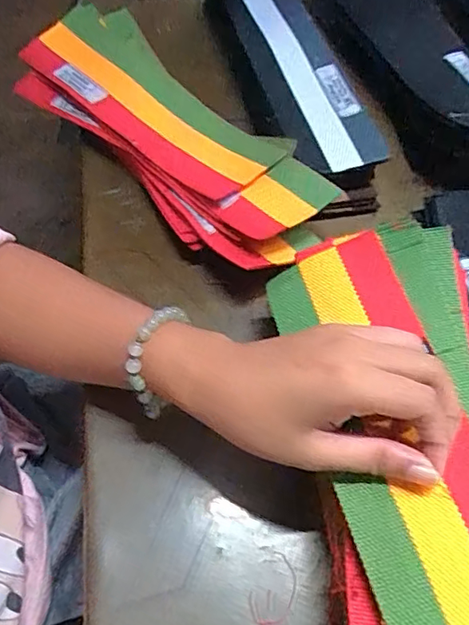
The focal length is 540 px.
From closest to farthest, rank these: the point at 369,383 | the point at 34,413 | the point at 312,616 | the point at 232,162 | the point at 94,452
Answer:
1. the point at 369,383
2. the point at 312,616
3. the point at 94,452
4. the point at 232,162
5. the point at 34,413

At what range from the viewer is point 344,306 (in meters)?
0.326

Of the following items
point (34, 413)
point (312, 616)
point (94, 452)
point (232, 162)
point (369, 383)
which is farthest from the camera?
point (34, 413)

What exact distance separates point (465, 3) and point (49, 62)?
1.422 ft

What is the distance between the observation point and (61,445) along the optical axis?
0.491 meters

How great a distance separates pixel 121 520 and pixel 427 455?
18.5 centimetres

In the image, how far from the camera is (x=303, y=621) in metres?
0.297

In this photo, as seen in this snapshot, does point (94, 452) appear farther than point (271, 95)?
No

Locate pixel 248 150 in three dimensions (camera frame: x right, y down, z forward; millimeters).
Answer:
(12, -131, 432)

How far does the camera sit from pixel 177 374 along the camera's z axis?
0.284 metres

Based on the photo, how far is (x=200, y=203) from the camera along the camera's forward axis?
409 millimetres

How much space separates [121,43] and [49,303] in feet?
1.168

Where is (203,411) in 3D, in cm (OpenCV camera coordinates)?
(-1.6, 5.1, 27.9)

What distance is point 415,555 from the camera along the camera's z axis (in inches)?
9.86

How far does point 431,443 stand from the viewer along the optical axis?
0.828 feet

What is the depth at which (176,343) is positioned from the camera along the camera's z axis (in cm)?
29.3

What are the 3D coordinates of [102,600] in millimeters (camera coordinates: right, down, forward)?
(-74, 161, 303)

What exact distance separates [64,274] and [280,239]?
154 millimetres

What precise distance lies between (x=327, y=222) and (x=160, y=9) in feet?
1.215

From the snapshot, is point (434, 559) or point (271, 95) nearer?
point (434, 559)

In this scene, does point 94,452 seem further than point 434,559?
Yes

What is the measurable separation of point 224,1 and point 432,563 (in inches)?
21.59

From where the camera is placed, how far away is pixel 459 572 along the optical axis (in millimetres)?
244
